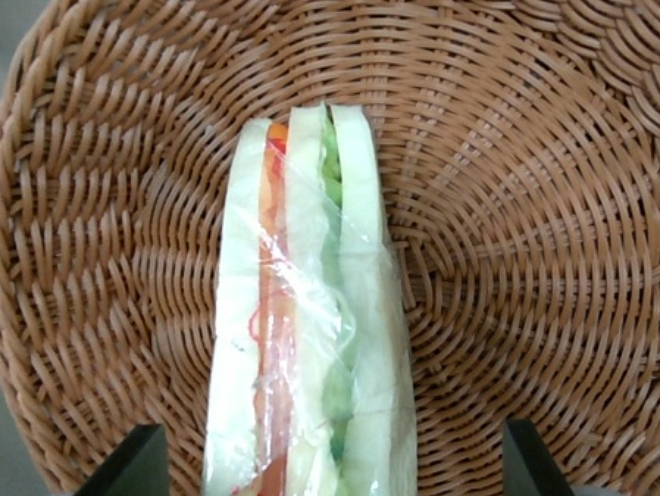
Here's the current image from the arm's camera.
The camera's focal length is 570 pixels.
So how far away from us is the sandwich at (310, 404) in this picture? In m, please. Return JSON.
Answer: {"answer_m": 0.15}
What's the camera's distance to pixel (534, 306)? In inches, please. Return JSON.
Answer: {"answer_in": 9}
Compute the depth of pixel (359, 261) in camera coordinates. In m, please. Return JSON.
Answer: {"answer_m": 0.17}
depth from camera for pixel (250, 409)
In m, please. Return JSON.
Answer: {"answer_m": 0.15}
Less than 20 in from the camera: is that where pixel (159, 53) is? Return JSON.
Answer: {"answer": true}
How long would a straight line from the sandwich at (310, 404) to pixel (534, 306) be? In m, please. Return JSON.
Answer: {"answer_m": 0.11}
